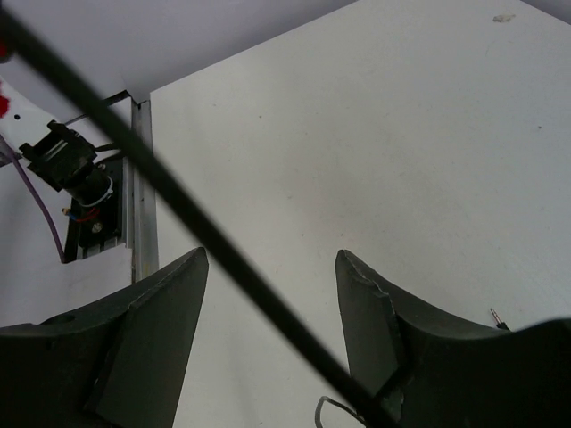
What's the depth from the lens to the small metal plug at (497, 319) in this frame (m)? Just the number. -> 0.33
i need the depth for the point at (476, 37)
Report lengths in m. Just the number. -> 0.57
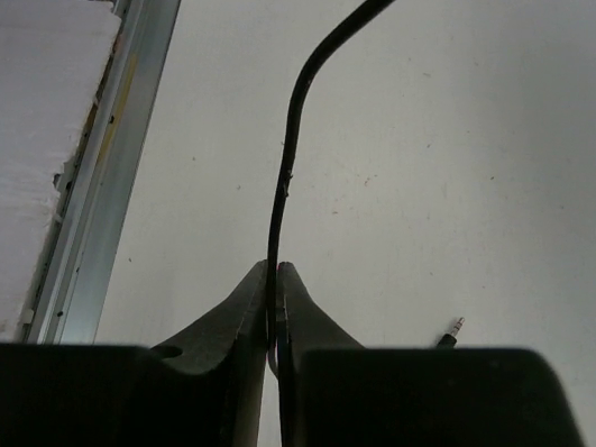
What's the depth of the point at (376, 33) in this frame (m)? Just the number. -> 0.36
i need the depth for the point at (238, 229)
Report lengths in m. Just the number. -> 0.28
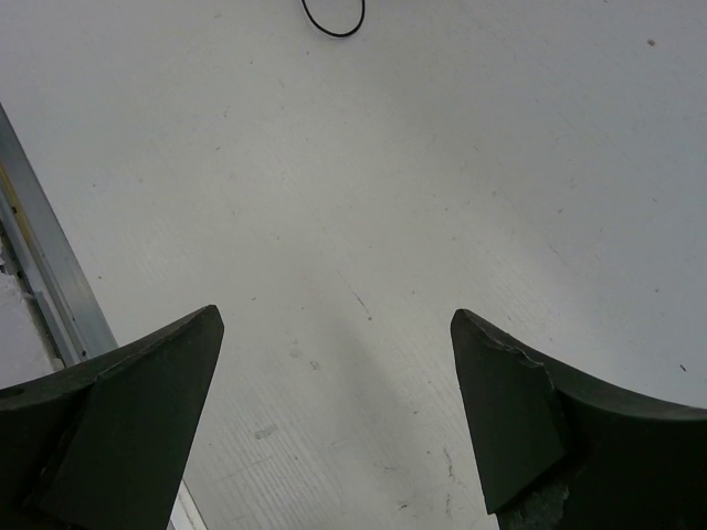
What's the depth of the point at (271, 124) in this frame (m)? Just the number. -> 0.35
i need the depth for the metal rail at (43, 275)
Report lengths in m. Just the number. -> 0.32
